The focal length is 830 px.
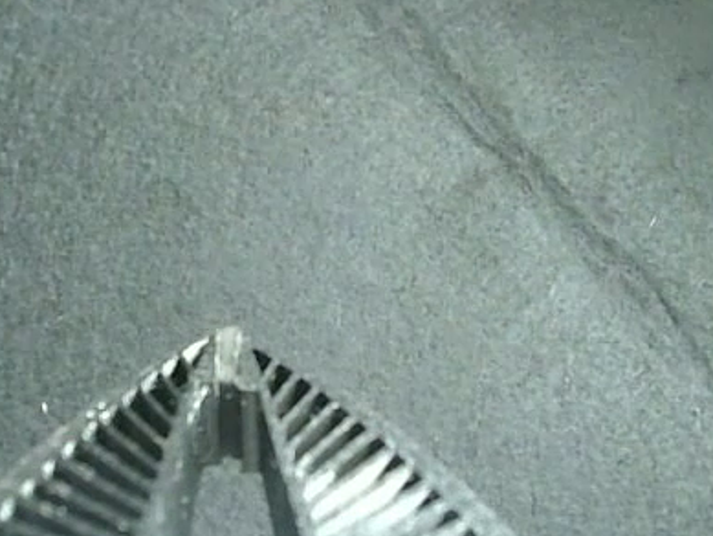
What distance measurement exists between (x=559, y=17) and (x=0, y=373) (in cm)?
16.7

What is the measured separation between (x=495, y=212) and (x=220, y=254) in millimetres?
68

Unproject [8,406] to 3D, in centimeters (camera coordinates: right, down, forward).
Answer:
(-6.3, 2.5, 14.9)

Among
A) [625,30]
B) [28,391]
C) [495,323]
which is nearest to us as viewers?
[28,391]

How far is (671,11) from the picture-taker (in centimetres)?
24.3

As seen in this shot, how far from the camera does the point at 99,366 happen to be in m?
0.16

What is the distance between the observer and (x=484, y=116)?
208mm

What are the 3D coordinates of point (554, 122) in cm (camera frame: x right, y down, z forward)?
(5.0, -3.7, 21.5)

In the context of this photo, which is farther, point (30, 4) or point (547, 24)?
point (547, 24)

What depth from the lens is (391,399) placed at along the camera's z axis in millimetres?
176

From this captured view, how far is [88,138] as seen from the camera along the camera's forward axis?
0.555 feet

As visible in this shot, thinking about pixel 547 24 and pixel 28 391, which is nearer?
pixel 28 391

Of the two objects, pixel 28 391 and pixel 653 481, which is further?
pixel 653 481

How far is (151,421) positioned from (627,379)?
0.423 feet

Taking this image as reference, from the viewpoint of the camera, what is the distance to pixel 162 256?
0.17 m

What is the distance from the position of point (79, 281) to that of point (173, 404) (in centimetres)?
6.0

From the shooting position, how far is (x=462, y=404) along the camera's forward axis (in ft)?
0.60

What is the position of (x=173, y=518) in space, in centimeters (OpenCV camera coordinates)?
(-2.1, 2.8, 9.5)

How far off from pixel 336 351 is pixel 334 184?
0.125ft

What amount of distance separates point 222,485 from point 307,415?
58mm

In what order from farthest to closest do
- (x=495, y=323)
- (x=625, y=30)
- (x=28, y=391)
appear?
1. (x=625, y=30)
2. (x=495, y=323)
3. (x=28, y=391)

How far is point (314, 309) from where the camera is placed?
0.18 meters

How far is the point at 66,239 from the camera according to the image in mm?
162
